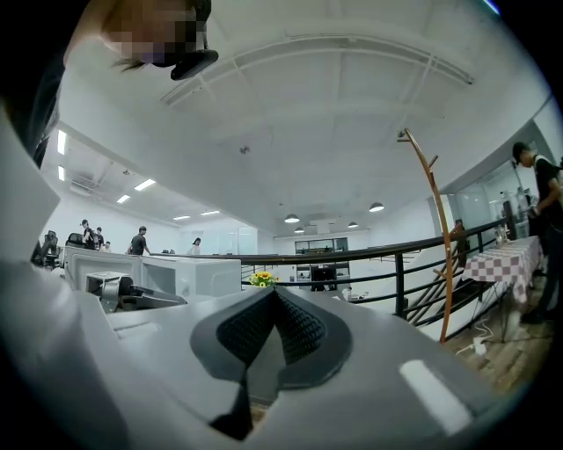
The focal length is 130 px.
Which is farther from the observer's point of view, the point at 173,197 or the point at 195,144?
the point at 173,197

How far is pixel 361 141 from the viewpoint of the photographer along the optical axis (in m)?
2.693

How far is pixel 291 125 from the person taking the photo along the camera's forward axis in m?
2.447

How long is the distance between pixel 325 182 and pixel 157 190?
5.745 metres

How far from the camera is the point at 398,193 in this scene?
369.6cm

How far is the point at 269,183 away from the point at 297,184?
3.078 feet

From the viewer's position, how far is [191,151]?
2.147m

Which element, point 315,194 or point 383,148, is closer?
point 383,148

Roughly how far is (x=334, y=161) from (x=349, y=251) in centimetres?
327.3

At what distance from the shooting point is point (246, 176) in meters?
3.893

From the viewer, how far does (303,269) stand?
7.528 metres

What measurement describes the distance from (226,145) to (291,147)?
157.5 cm

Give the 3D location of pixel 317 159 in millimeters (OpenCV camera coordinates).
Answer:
(1072, -1694, 3360)

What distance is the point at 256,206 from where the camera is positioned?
4798mm

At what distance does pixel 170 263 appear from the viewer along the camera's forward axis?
1.319ft

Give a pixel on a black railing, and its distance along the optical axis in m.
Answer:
[396, 250], 0.846 m

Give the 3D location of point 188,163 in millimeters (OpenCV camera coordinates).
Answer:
(-1700, -1099, 2142)
